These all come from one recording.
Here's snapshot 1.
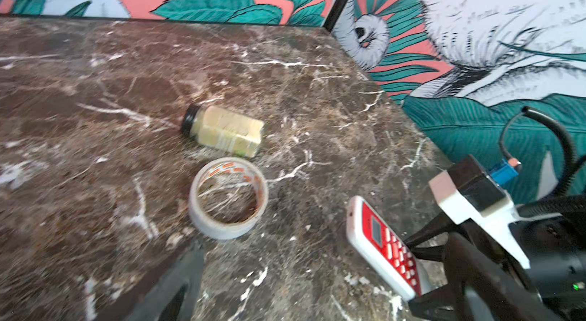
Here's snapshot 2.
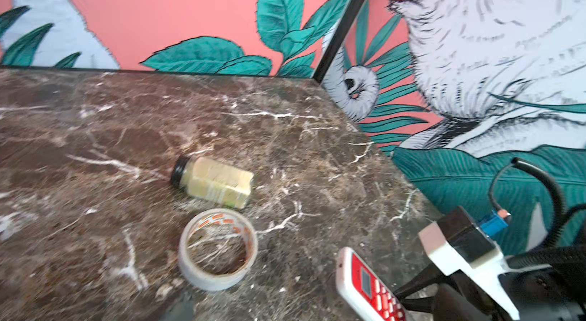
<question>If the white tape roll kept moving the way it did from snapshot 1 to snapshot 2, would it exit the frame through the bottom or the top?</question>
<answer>the bottom</answer>
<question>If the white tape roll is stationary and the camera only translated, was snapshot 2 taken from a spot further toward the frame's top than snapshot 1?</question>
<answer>yes</answer>
